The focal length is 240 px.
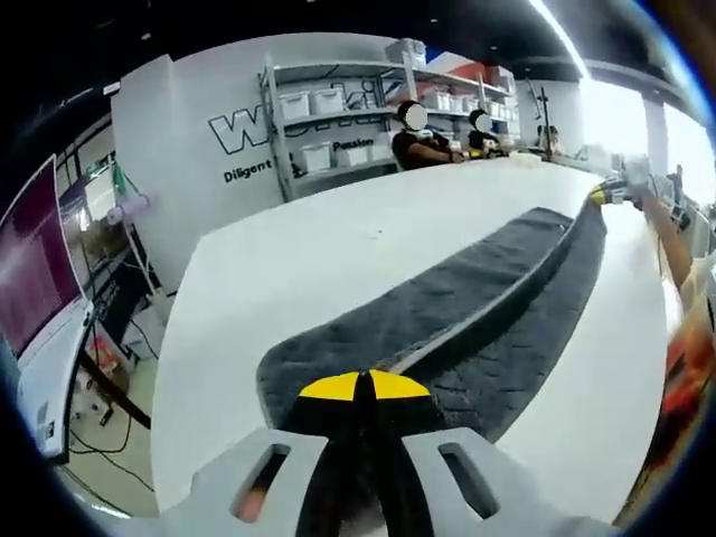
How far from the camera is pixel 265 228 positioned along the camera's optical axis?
0.695m

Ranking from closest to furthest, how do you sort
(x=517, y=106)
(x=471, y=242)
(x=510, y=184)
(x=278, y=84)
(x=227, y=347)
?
(x=227, y=347)
(x=471, y=242)
(x=510, y=184)
(x=278, y=84)
(x=517, y=106)

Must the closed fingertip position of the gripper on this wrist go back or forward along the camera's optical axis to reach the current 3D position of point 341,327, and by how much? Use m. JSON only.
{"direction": "forward", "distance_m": 0.145}

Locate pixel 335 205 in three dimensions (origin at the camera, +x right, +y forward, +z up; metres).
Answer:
(-0.090, 0.770, 0.210)

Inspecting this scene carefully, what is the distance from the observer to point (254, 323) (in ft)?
1.004

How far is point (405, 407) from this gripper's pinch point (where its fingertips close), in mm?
55

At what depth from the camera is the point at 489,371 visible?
180 mm

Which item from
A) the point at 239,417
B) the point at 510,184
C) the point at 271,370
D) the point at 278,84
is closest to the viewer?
the point at 239,417

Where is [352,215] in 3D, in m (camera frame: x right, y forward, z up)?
(-0.025, 0.641, 0.146)

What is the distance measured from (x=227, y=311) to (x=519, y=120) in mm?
6153

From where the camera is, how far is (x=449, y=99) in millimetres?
2397

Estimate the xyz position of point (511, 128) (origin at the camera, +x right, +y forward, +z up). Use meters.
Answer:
(3.117, 3.558, 2.919)

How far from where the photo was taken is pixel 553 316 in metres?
0.208

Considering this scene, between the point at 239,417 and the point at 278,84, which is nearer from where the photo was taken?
the point at 239,417

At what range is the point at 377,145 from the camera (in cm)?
224.5

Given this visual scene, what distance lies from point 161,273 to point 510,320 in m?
2.879

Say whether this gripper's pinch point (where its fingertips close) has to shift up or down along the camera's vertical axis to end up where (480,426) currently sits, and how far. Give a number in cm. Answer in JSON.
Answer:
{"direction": "down", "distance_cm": 7.7}

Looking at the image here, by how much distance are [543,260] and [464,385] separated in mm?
240

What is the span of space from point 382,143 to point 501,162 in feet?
4.708

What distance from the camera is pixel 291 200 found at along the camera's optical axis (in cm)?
239.1

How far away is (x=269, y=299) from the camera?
1.161 feet

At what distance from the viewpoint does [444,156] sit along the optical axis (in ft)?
4.430

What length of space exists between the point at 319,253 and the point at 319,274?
0.280 feet

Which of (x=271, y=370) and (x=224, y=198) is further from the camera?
(x=224, y=198)

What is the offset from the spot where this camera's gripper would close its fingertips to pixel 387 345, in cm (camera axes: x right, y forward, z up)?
(2.9, 11.2, -2.9)

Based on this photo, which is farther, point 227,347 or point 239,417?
point 227,347

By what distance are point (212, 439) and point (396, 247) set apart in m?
0.407
